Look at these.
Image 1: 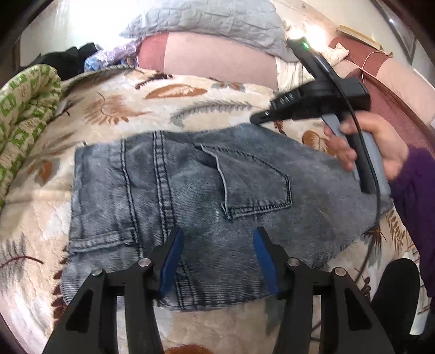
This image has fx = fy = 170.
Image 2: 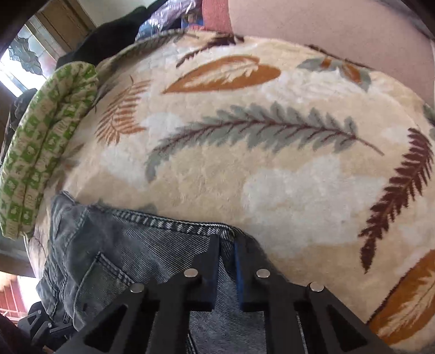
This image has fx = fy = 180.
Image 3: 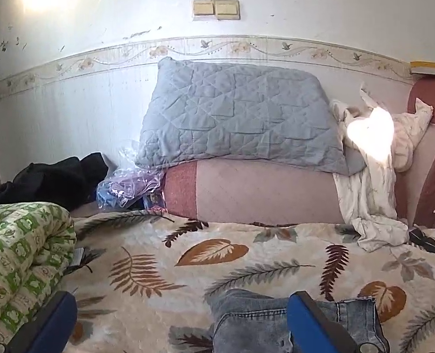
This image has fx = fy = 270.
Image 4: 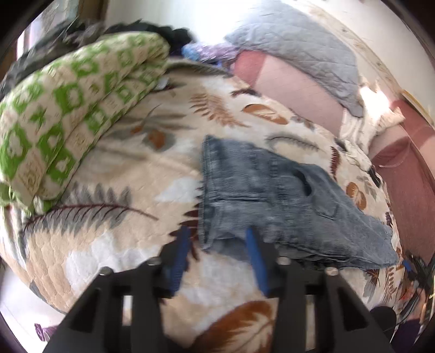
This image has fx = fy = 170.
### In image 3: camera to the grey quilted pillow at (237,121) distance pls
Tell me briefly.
About 73.8 cm.

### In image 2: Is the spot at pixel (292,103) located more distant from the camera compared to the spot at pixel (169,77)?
Nope.

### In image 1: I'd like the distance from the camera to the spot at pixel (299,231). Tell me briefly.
16.1 cm.

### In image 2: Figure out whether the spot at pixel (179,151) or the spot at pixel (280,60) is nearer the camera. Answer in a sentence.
The spot at pixel (179,151) is in front.

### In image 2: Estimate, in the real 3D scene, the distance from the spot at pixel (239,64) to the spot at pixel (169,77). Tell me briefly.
About 12.2 cm.

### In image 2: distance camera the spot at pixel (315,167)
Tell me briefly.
Maybe 13.8 cm.

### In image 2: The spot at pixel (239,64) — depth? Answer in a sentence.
The spot at pixel (239,64) sits about 23.3 cm away.

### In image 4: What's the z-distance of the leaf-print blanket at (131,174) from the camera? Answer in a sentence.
The leaf-print blanket at (131,174) sits about 20.6 cm away.

